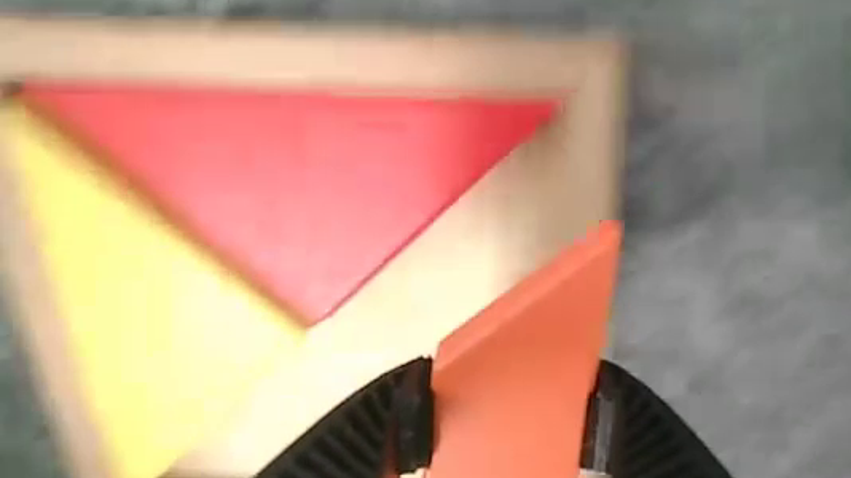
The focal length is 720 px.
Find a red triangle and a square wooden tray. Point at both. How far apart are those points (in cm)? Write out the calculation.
Red triangle: pixel (289, 176), depth ~ 13.7 cm
Square wooden tray: pixel (321, 48), depth ~ 12.7 cm
Gap across the image ~ 2.3 cm
Depth gap = 13.7 - 12.7 = 1.0 cm
Distance = sqrt(gap across the image**2 + depth gap**2) = sqrt(2.3**2 + 1.0**2) = 2.5 cm
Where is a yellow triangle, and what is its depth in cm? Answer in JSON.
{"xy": [112, 289], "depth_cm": 14.9}
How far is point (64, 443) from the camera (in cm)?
18.1
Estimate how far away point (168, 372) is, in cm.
15.7
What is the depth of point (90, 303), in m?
0.151
